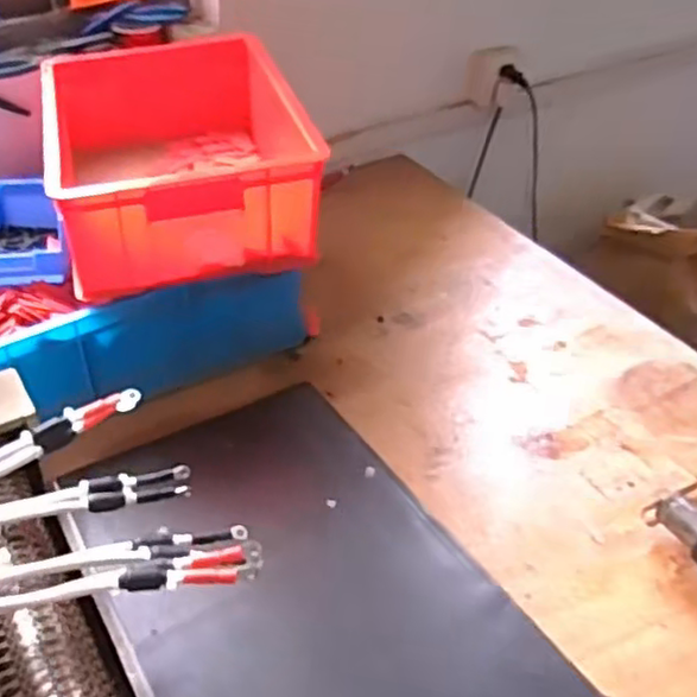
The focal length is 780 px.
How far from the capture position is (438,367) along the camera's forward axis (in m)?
1.097

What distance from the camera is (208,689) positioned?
70.4 cm

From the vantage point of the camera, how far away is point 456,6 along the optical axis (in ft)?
4.991

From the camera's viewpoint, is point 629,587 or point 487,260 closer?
point 629,587

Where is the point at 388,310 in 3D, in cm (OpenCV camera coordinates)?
(5.3, -5.3, 117.8)

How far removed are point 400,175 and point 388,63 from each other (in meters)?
0.201

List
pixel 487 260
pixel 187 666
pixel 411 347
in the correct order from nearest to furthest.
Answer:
pixel 187 666 → pixel 411 347 → pixel 487 260

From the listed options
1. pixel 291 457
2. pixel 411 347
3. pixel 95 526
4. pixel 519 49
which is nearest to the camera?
pixel 95 526

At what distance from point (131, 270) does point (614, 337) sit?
2.182 ft

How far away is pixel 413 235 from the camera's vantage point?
1346 millimetres

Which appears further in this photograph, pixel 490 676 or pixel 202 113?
pixel 202 113

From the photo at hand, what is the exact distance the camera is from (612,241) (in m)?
1.788

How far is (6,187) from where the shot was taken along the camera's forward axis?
1.026 m

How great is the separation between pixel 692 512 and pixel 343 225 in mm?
710

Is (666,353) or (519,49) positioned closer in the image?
(666,353)

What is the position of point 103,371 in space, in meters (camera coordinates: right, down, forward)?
(-0.298, 0.027, 0.917)

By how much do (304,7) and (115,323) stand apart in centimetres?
74.1

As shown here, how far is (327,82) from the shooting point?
1.456 metres

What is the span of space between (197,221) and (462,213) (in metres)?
0.678

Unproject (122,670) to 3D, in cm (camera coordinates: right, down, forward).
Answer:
(-16.9, 24.3, 55.8)

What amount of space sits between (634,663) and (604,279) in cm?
116.5

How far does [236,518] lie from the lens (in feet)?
2.805

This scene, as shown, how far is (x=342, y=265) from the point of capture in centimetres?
123.8
